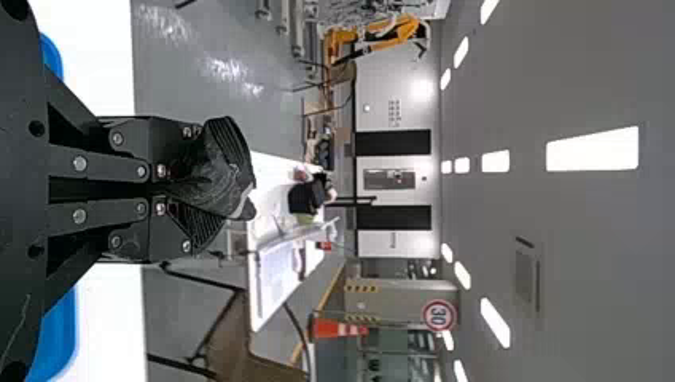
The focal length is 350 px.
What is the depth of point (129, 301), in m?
0.527
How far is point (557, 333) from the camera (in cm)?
320.1
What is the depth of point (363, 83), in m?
8.464
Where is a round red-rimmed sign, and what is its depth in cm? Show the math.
Pixel: (440, 312)
Opposite edges: (422, 315), (456, 315)
Size in pixels = 456 − 422 = 34 px
True size ≈ 47.5 cm
Depth = focal length × true size / size in pixels = 350 × 47.5 / 34 = 489.0 cm
